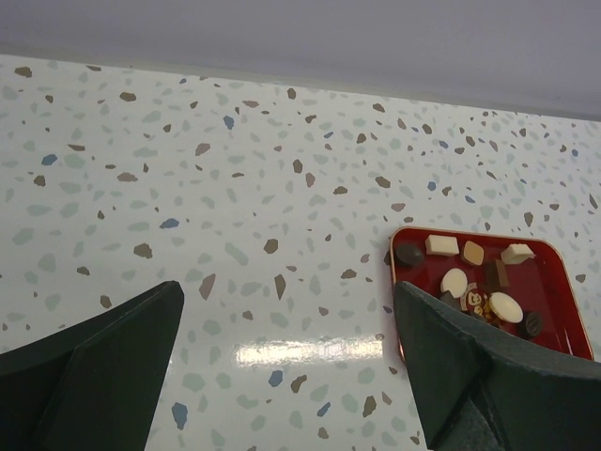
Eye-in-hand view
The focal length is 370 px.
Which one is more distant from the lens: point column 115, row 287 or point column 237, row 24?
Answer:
Point column 237, row 24.
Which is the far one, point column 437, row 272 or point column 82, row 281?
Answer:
Point column 437, row 272.
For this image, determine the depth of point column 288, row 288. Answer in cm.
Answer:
38.5 centimetres.
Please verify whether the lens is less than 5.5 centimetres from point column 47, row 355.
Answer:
No.
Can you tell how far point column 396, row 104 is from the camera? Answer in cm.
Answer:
54.0 centimetres.
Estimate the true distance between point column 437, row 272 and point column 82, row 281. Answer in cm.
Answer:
37.7 centimetres.
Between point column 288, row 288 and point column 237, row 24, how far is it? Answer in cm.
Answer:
34.6 centimetres.
